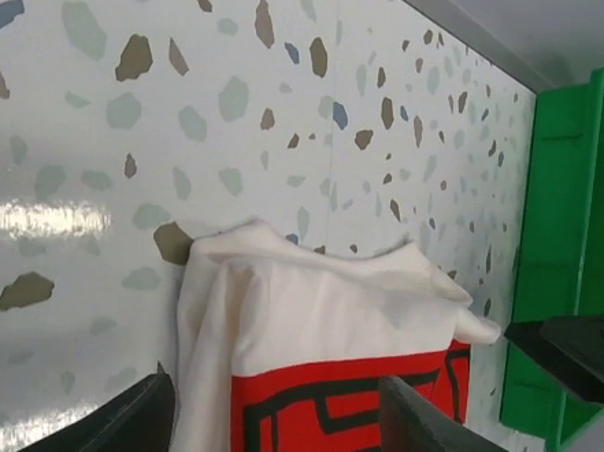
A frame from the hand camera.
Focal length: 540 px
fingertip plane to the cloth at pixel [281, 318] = 64 mm.
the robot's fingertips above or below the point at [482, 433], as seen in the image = Above.
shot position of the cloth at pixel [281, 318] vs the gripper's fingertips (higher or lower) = Higher.
